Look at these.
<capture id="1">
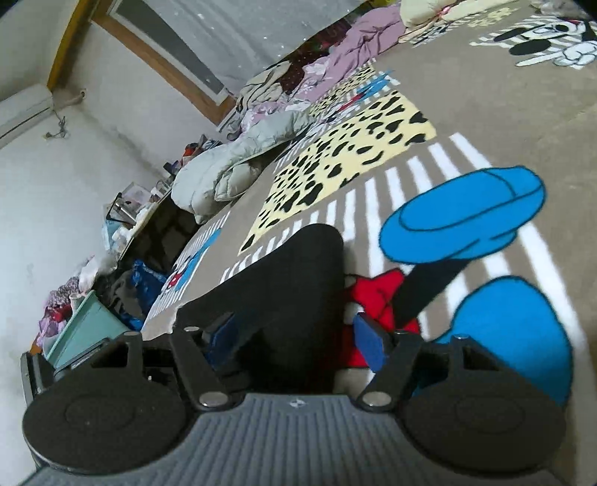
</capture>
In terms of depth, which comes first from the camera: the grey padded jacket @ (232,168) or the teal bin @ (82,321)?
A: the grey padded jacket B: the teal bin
A
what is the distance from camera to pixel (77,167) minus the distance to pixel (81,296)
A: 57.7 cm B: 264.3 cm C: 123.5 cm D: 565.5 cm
A
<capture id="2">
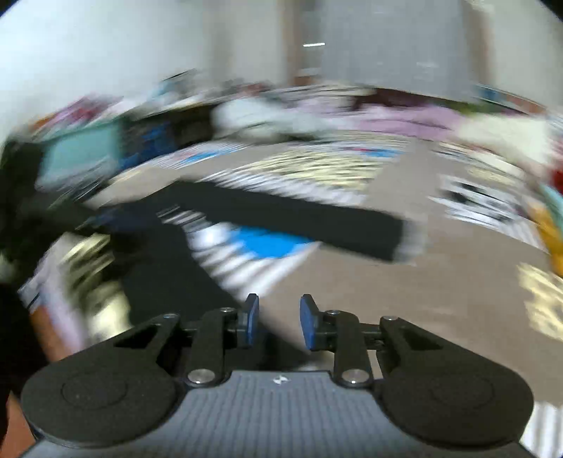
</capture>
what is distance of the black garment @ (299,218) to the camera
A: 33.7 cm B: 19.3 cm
A
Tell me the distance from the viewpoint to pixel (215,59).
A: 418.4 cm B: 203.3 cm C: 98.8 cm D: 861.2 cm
B
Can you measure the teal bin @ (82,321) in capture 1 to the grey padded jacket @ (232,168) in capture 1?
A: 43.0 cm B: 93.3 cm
B
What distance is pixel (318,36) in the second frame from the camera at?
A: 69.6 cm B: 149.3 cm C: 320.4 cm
B
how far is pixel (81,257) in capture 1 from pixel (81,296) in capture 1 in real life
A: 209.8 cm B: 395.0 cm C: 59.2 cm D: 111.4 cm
C
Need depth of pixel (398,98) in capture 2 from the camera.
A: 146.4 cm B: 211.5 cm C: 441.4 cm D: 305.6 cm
A
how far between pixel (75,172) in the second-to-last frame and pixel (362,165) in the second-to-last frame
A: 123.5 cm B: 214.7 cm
B
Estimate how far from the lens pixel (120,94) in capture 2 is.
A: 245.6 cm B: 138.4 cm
B
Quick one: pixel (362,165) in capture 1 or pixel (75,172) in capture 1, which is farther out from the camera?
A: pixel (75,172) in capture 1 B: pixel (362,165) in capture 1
A
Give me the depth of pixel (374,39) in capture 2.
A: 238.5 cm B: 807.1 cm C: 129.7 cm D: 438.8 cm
C
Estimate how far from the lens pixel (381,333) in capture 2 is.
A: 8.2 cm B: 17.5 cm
A
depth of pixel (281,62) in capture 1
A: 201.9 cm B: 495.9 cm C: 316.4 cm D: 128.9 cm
D
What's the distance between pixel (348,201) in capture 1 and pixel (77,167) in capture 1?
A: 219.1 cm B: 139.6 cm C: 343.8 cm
A
